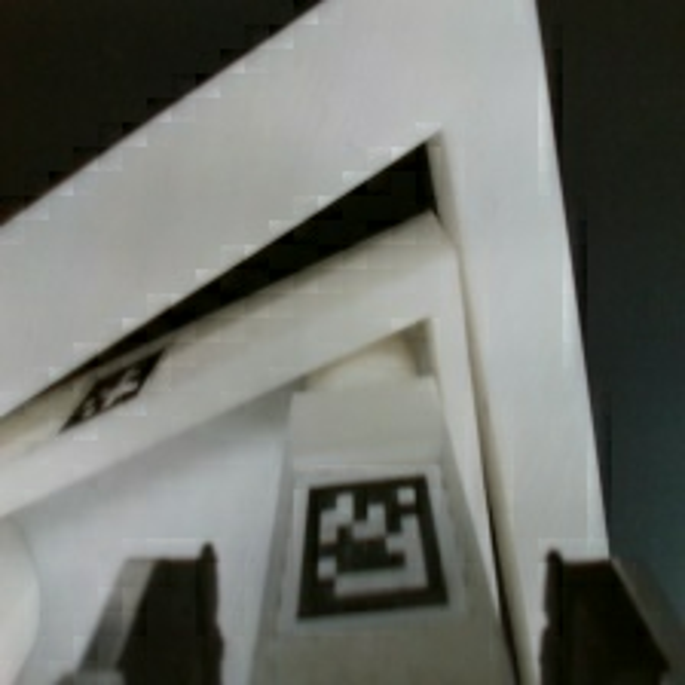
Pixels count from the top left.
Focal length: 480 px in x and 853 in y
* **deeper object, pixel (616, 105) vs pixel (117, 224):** pixel (616, 105)
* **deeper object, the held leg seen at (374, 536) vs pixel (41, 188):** pixel (41, 188)
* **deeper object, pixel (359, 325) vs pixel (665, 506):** pixel (665, 506)
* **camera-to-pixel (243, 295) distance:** 0.126 m
